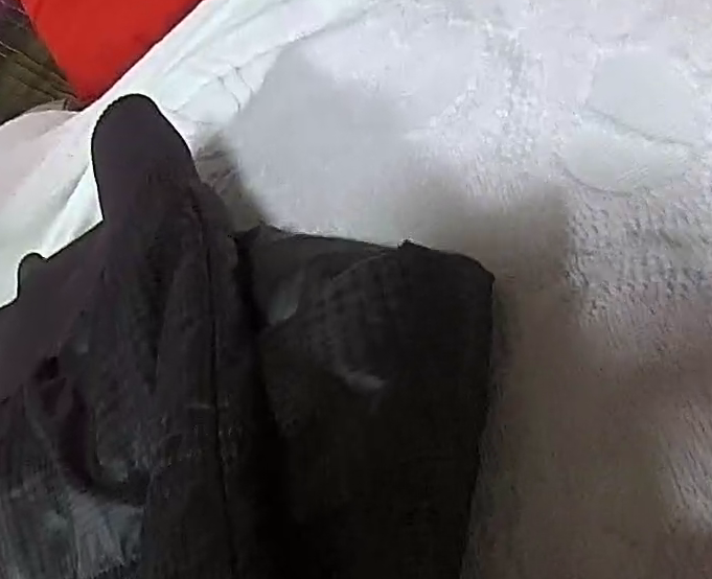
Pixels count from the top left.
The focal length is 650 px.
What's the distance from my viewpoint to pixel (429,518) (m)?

0.119 meters

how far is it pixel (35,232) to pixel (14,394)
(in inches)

10.9 inches

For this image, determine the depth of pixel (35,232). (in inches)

17.1 inches

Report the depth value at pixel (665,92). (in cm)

14.6 centimeters

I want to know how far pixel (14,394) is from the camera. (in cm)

19.5 centimeters

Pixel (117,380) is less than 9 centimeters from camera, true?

no

